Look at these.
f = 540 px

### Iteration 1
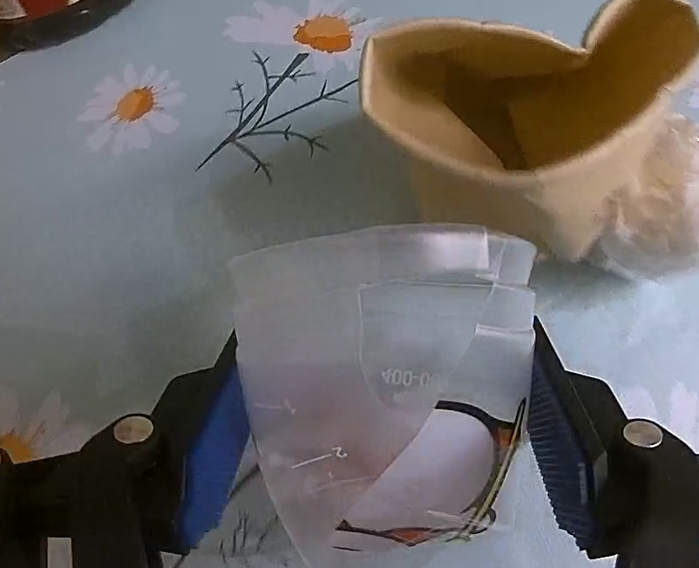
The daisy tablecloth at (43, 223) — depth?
The camera is 16.5 cm from the daisy tablecloth at (43, 223).

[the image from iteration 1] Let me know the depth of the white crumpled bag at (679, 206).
10.8 cm from the camera.

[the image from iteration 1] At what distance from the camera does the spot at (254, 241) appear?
16.0 cm, roughly.


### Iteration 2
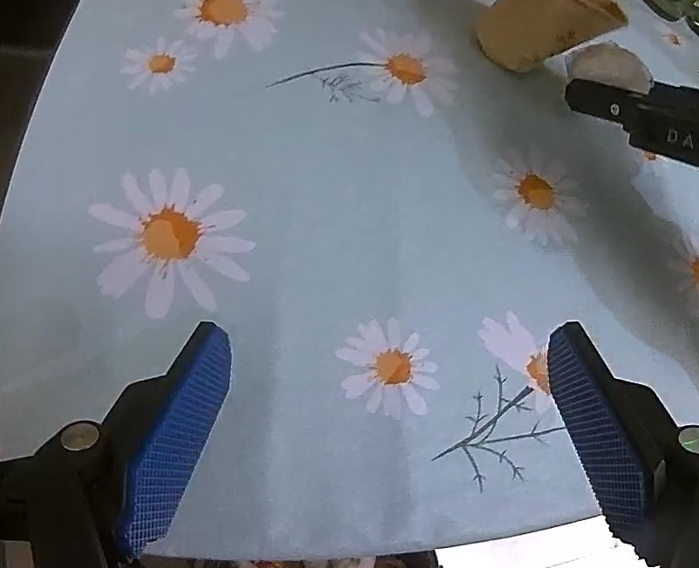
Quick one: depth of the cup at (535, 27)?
Roughly 25.9 cm from the viewpoint.

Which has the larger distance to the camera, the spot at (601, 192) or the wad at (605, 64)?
The spot at (601, 192) is further away.

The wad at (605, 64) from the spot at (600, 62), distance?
Approximately 0.3 cm.

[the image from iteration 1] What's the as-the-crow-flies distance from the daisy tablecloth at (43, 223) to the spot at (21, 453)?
Estimated: 7.8 cm.


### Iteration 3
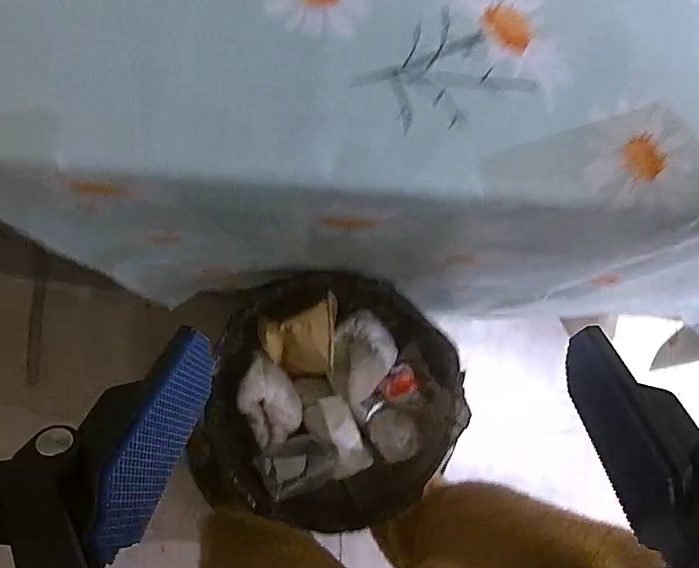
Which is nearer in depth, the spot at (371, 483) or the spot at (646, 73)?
I'd say the spot at (646, 73).

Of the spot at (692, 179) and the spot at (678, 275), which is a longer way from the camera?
The spot at (678, 275) is more distant.

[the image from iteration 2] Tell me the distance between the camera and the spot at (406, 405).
Around 21.2 cm.

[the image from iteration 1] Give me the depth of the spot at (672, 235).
Maybe 11.1 cm.

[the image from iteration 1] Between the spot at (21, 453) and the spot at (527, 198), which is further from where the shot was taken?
The spot at (21, 453) is further away.

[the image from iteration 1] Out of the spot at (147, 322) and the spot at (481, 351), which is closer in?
The spot at (481, 351) sits closer.

